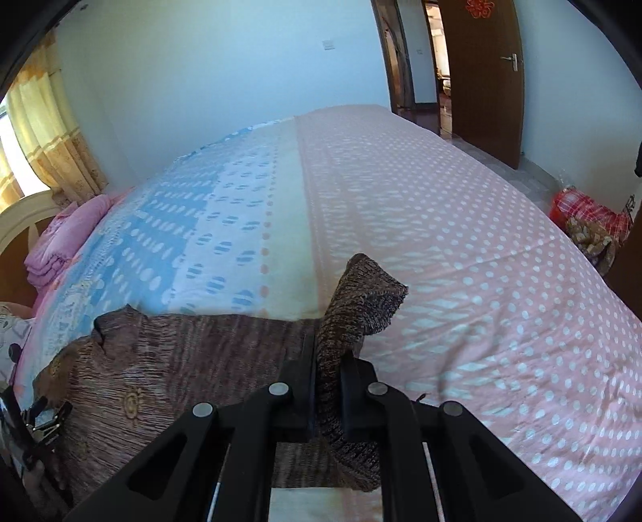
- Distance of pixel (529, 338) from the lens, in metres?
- 0.167 metres
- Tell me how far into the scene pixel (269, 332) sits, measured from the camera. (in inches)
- 9.6 inches
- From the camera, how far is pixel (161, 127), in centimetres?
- 152.2 centimetres
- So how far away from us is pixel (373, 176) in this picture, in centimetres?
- 41.7 centimetres
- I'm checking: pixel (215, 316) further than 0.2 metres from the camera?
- Yes
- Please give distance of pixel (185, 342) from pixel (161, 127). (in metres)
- 2.271 metres
